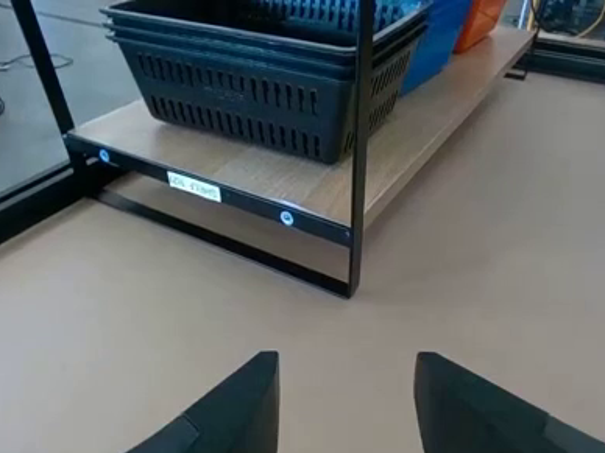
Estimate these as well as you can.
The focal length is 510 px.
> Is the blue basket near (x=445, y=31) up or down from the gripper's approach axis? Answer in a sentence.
The gripper should go up.
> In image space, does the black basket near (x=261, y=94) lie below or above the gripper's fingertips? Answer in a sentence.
The black basket near (x=261, y=94) appears above the gripper's fingertips in the image.
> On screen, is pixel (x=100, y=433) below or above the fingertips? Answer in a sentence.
Pixel (x=100, y=433) appears below the fingertips in the image.
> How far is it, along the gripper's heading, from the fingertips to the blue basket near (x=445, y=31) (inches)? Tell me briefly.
13.4 inches more.
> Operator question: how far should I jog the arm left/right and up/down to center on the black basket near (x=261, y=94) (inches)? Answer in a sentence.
It needs 1.3 inches left and 2.3 inches up.
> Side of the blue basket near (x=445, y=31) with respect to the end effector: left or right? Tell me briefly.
Confirmed: right.
